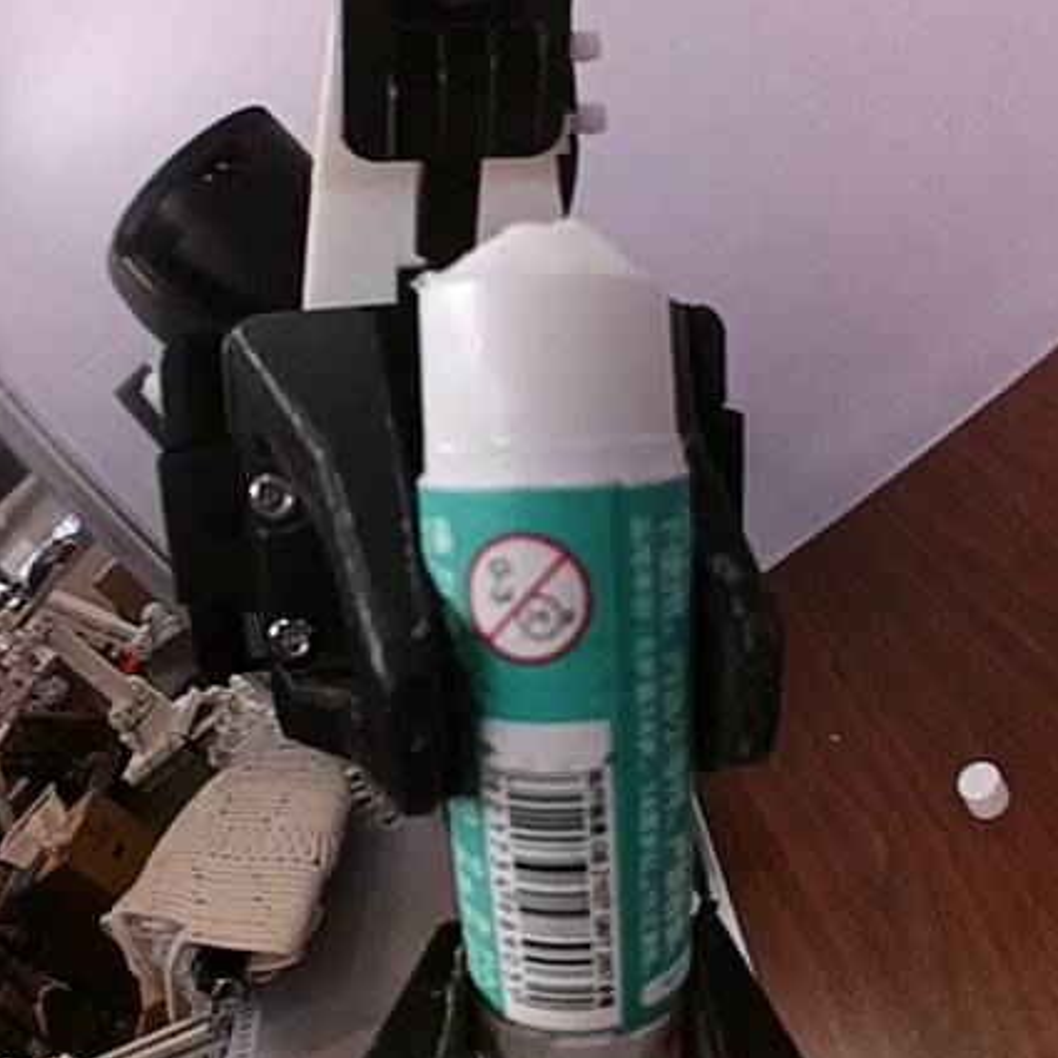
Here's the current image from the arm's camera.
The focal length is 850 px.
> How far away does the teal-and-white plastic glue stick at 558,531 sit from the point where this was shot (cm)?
about 6.4 centimeters
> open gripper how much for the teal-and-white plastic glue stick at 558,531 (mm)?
about 20 millimeters
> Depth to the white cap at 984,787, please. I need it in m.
about 0.388 meters
